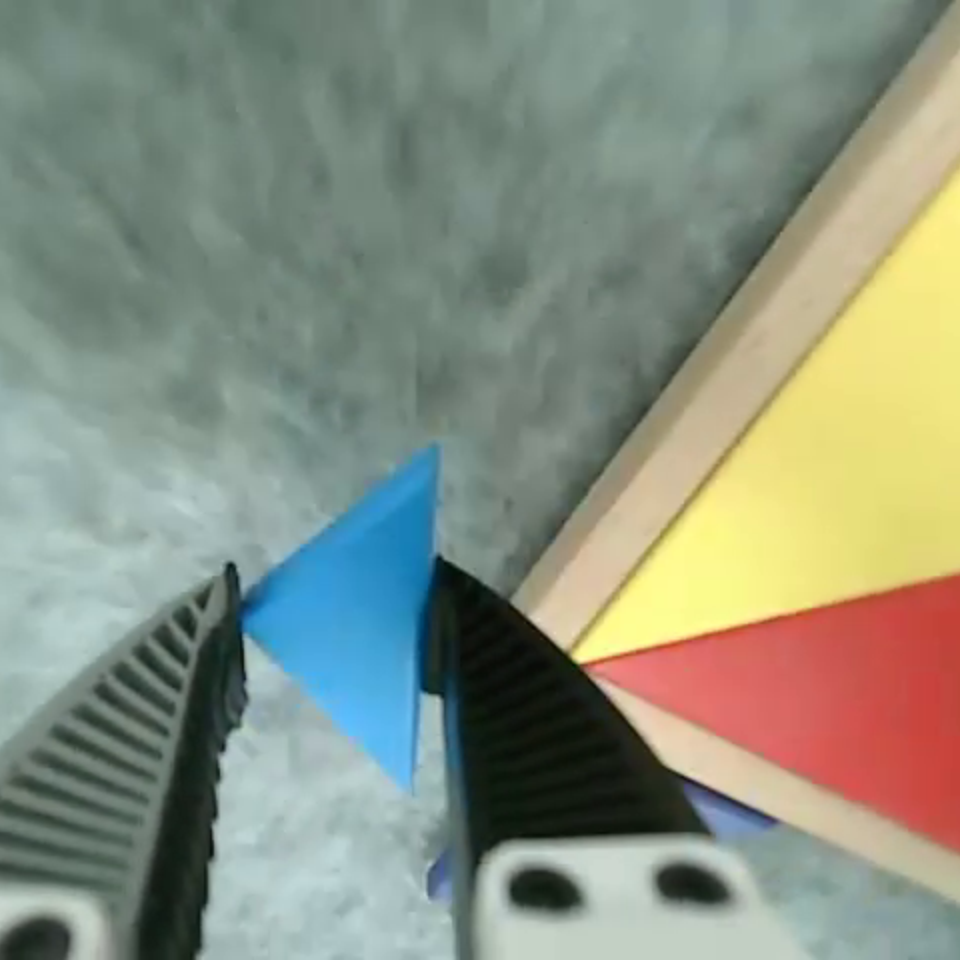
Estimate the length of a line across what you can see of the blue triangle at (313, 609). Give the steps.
Physical size ≈ 2.6 cm
Opposite edges: (244, 605), (426, 618)
Apparent size = √((426 - 244)² + (618 - 605)²) = 182 px
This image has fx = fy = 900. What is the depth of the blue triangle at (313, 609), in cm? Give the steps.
Depth = focal length · physical size / apparent size = 900 · 2.6 / 182 = 12.9 cm
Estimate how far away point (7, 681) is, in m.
0.171
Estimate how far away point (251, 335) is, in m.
0.140
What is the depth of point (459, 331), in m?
0.141
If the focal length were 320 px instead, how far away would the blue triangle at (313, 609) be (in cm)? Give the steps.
Depth = focal length · physical size / apparent size = 320 · 2.6 / 182 = 4.6 cm
